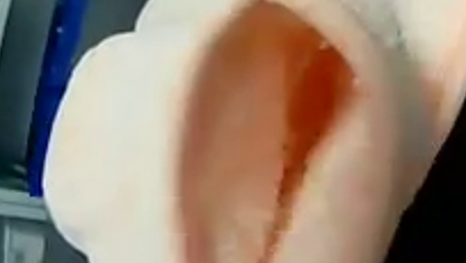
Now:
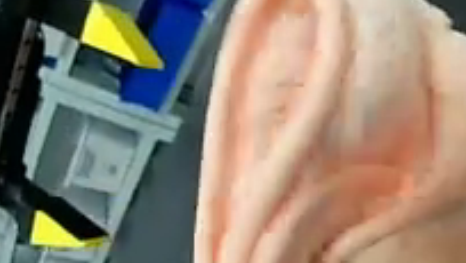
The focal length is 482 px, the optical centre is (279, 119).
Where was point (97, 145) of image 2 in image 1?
[22, 244]
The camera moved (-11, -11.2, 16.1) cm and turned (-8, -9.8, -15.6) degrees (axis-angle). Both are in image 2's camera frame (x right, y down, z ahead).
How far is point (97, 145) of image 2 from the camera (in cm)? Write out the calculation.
Match in image 1: (22, 244)
Lens distortion: too large to triangulate
Estimated depth ~ 200.1 cm
